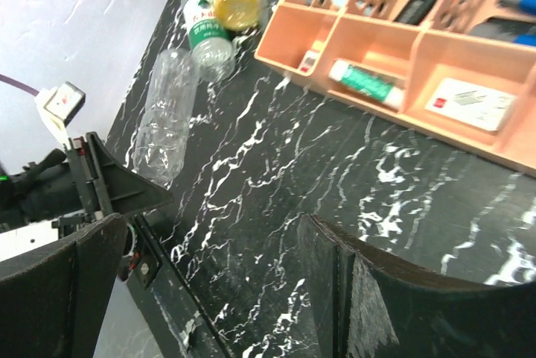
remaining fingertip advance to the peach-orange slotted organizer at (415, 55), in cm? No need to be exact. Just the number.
16

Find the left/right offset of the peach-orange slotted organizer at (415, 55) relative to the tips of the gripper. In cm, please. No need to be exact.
right: 17

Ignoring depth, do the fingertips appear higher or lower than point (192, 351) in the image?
higher

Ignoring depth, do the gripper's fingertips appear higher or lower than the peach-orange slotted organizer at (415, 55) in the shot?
lower

